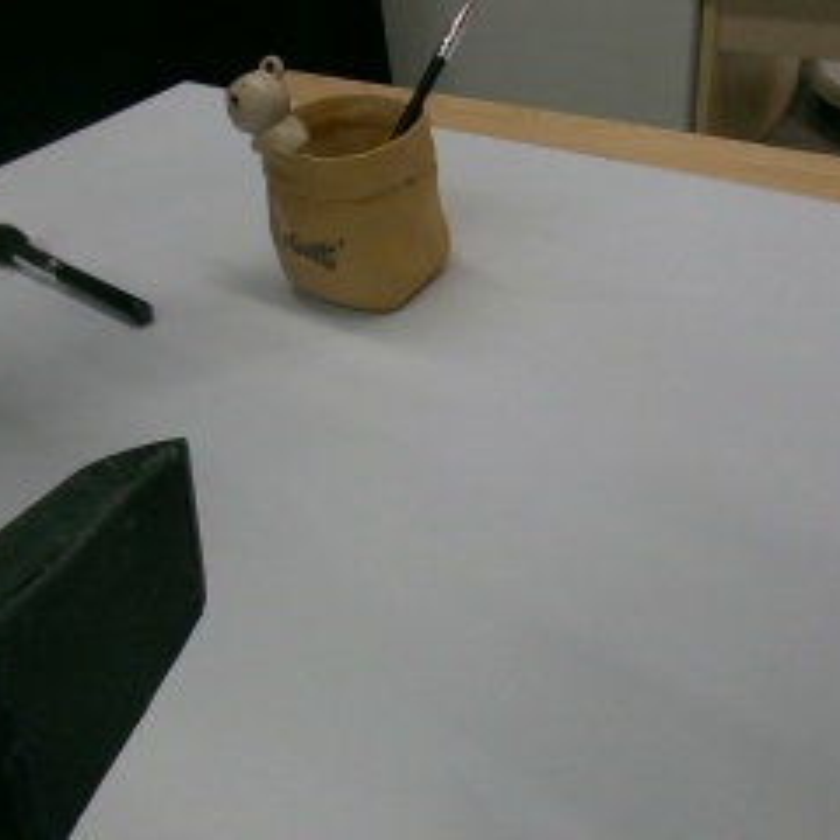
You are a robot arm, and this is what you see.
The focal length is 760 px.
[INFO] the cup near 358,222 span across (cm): 7
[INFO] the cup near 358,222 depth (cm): 32
